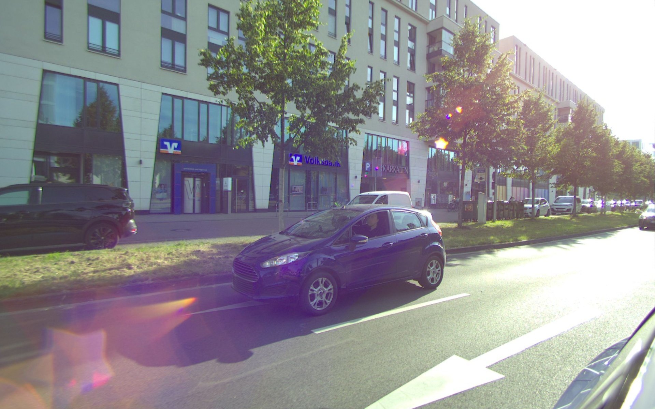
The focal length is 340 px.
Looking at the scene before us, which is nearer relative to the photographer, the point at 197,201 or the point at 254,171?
the point at 197,201

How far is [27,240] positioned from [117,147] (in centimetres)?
1245

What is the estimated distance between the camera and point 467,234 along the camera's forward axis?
13.7 m

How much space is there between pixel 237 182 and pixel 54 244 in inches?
761

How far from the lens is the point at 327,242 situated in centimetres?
477

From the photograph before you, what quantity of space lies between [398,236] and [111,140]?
60.1 ft

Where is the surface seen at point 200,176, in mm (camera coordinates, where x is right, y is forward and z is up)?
(-7752, 21350, 1482)

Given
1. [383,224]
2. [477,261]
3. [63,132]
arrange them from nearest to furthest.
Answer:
[383,224] < [477,261] < [63,132]

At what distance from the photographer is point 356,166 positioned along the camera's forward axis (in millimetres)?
30056

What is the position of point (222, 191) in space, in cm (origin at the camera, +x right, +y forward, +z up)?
(-665, 2232, 58)

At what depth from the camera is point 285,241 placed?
5.01 metres

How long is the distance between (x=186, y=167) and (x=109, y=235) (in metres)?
12.4

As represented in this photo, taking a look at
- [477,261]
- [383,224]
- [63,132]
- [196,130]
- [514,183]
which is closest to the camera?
[383,224]

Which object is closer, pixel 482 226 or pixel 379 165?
pixel 482 226

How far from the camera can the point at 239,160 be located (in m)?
23.1

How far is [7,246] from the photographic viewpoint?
7295 mm

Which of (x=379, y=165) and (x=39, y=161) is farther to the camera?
(x=379, y=165)

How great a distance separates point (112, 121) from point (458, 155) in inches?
727

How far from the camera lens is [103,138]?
707 inches

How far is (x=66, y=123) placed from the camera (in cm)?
1703

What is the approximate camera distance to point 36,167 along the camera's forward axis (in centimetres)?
1765

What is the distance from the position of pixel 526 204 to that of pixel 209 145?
1007 inches

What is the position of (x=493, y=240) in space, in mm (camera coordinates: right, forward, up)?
(6017, 11954, -1345)
